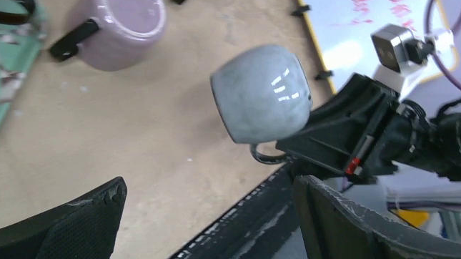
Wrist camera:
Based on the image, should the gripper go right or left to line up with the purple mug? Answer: left
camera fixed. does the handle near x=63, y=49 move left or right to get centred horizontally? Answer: right
